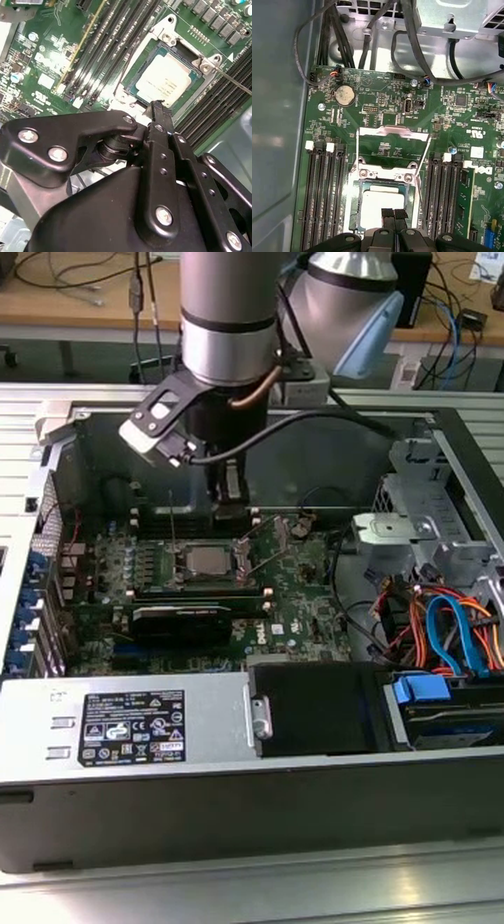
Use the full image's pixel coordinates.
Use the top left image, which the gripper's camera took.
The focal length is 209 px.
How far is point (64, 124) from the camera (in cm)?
8.7
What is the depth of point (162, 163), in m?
0.09
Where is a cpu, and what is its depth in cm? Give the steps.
Pixel: (164, 79)
Opposite edges: (148, 102), (179, 61)
Span in pixels = √((179 − 148)² + (102 − 61)²) = 51 px
Physical span ≈ 4.8 cm
Depth = focal length × physical span ÷ span in pixels = 209 × 4.8 ÷ 51 = 19.7 cm
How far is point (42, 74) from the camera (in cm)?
20.3
